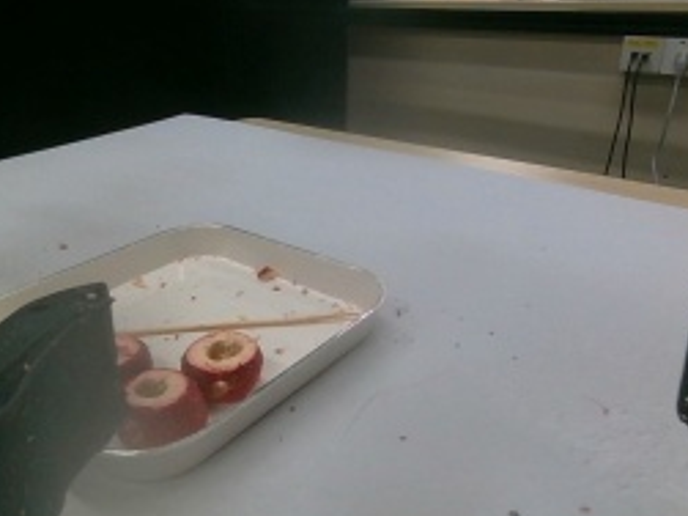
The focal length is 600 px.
Depth-wise, the tray at [352, 289] or the spot at [256, 61]: which comes first? Pretty sure it's the tray at [352, 289].
Using depth, how far is the spot at [393, 429] from the tray at [352, 289]? In millimetres, please. Straight line: 90 mm.
When you look at this photo, can you tell me which of the two, the spot at [72, 336] or the spot at [376, 42], is positioned farther away from the camera that took it? The spot at [376, 42] lies farther out.
The spot at [393, 429] or the spot at [415, 498], farther from camera? The spot at [393, 429] is more distant.
camera to the spot at [198, 407] distance pls
In millimetres, please. About 205 mm from the camera.
How far off is the spot at [198, 407] from the spot at [72, 336]? In millimetres, please. Straight line: 139 mm.
